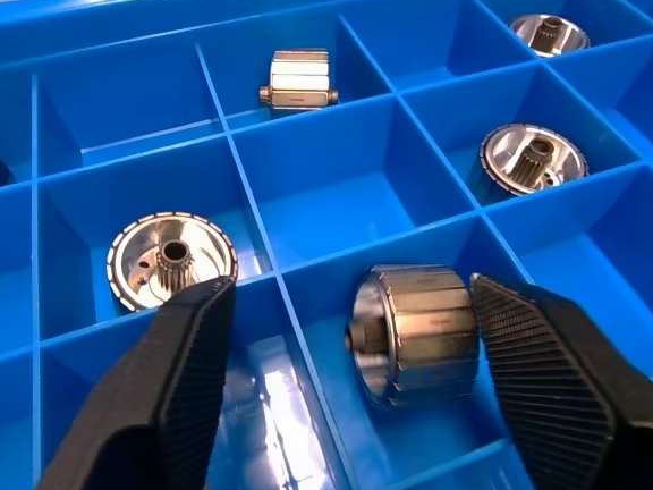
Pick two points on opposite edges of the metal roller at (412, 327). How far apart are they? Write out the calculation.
Actual size ≈ 3.3 cm
Edges: (412, 265), (412, 404)
Size in pixels = 404 - 265 = 139 px
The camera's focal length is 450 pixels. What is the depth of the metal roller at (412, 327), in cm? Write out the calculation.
Depth = focal length · actual size / size in pixels = 450 · 3.3 / 139 = 10.7 cm
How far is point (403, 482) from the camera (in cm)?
8.7
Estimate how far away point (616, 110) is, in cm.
19.1
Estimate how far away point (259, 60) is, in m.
0.169
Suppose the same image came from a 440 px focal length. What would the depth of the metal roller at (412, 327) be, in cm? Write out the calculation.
Depth = focal length · actual size / size in pixels = 440 · 3.3 / 139 = 10.4 cm
